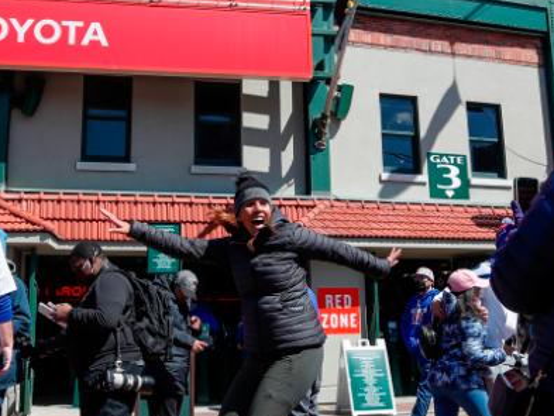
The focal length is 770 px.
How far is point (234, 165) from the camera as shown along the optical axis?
46.0 feet

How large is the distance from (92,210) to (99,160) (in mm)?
1296

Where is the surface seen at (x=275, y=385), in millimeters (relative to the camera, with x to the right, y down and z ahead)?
(-24, 926, 4185)

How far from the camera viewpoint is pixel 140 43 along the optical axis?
505 inches

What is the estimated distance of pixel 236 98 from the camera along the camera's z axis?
564 inches

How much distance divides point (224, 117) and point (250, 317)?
33.6 ft

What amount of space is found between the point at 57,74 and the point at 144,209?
3041mm

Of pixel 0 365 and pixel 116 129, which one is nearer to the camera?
pixel 0 365

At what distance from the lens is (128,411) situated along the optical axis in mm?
5137

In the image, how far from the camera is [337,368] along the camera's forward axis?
13712 millimetres

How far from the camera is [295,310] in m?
4.27

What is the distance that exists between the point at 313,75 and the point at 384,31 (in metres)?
2.33

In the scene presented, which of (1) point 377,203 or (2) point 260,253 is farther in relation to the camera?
(1) point 377,203

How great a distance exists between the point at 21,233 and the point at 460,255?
8.12 meters

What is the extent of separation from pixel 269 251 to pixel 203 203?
8881 mm

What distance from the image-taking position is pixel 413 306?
10.0 metres

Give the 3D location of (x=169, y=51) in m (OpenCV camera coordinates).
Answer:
(-1.86, -2.69, 12.93)

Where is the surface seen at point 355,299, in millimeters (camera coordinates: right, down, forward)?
(1318, 1559, 13825)

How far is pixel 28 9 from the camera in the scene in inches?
488

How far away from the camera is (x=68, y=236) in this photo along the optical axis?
1185cm

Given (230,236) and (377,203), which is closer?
(230,236)
